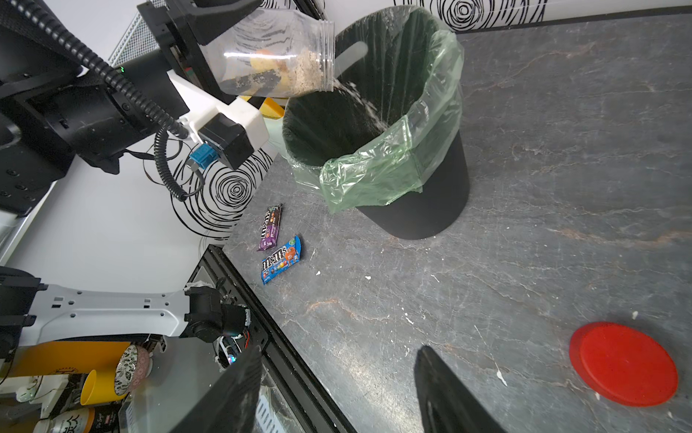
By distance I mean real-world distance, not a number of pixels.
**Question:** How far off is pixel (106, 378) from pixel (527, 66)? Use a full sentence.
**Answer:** Measured point to point, pixel (527, 66) and pixel (106, 378) are 49.0 in apart.

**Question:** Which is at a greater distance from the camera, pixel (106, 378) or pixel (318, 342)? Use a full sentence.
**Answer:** Of pixel (106, 378) and pixel (318, 342), the more distant from the viewpoint is pixel (106, 378).

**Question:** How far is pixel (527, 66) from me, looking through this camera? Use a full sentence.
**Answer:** Looking through the camera, pixel (527, 66) is about 17.1 in away.

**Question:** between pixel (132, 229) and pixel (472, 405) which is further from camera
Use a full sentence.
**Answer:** As for pixel (132, 229) and pixel (472, 405), the farther away is pixel (132, 229).

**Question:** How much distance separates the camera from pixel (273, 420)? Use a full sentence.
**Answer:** In camera coordinates, pixel (273, 420) has a depth of 17.6 in.

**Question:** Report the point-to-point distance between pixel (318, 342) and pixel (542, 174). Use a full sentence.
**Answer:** The segment joining pixel (318, 342) and pixel (542, 174) has a length of 17.4 in.

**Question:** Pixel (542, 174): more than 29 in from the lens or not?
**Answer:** no

